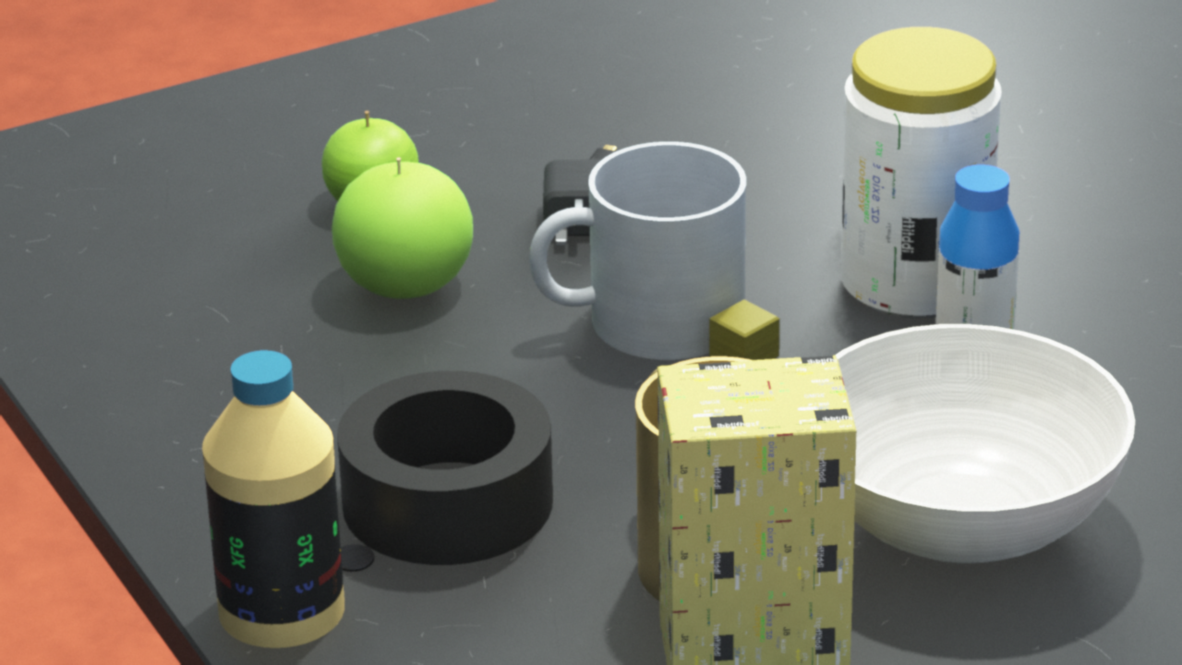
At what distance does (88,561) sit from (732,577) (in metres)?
1.328

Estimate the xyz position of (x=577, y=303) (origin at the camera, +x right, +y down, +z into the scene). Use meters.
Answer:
(-0.008, -0.017, 1.971)

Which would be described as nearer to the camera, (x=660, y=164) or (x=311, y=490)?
(x=311, y=490)

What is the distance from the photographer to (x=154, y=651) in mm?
2776

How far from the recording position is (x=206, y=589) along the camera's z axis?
1.780 metres

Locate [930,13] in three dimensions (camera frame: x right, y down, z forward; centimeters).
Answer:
(23.1, -21.7, 231.6)

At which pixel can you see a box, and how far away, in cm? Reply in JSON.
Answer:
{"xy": [756, 513], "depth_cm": 163.3}

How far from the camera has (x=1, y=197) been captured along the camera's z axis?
6.986ft

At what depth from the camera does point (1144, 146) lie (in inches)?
84.90

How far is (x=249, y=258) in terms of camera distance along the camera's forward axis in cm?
206.2

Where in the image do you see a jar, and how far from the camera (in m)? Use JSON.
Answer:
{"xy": [910, 158], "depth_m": 1.927}

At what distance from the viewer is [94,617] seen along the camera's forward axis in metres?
2.816

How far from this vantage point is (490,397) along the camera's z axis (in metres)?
1.841

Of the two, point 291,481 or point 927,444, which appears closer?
point 291,481

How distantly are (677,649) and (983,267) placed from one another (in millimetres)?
350

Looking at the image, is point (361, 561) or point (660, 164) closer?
point (361, 561)

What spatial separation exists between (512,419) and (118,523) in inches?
8.65

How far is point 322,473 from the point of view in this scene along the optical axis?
1.699 meters

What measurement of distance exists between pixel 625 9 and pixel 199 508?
0.627m
